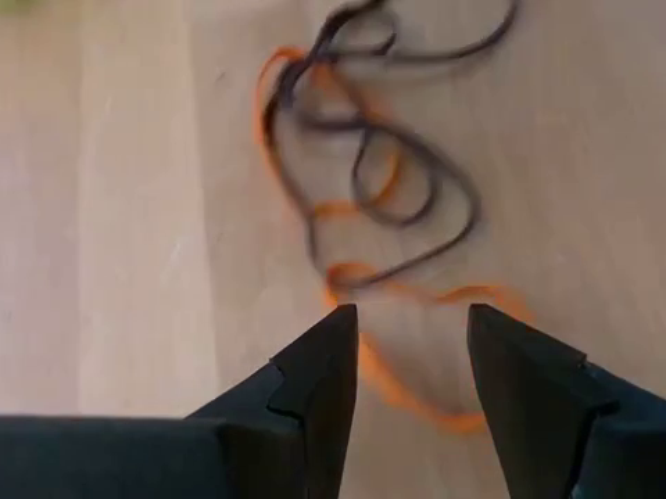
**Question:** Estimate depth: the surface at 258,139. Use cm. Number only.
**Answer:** 16.4

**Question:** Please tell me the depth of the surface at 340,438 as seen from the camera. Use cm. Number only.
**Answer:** 8.3

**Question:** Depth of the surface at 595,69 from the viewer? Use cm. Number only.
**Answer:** 15.1

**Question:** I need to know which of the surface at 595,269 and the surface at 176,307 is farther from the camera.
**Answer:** surface at 176,307

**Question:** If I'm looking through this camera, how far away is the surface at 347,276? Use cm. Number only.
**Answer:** 14.5

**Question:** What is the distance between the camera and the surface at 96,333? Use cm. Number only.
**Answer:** 15.5

